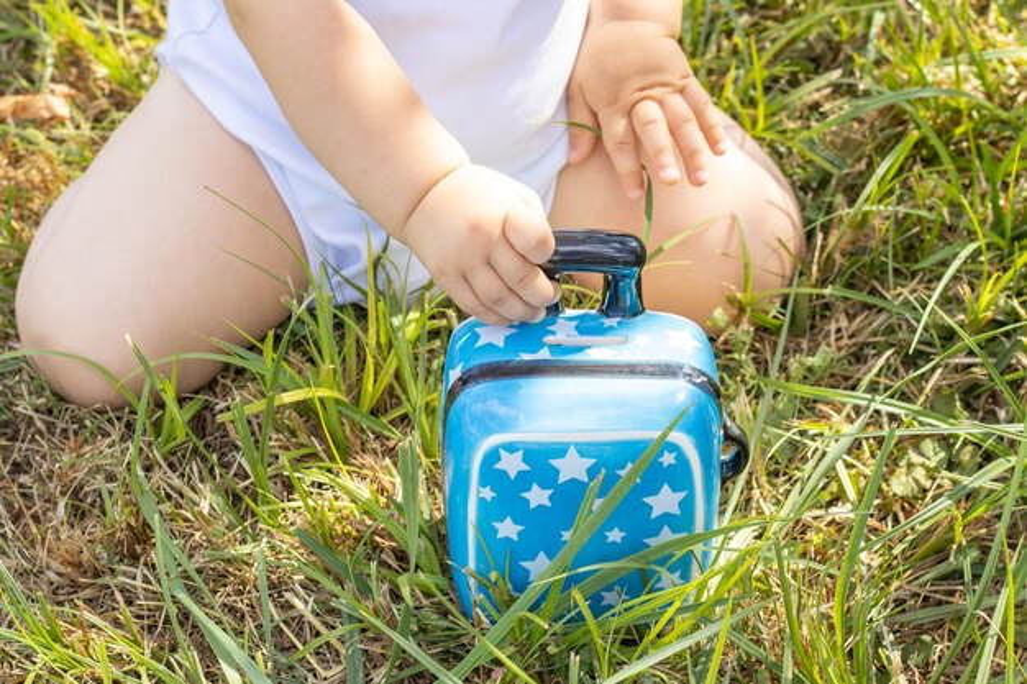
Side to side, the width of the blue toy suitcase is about 0.114 m.
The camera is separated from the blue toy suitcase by 0.771 m.
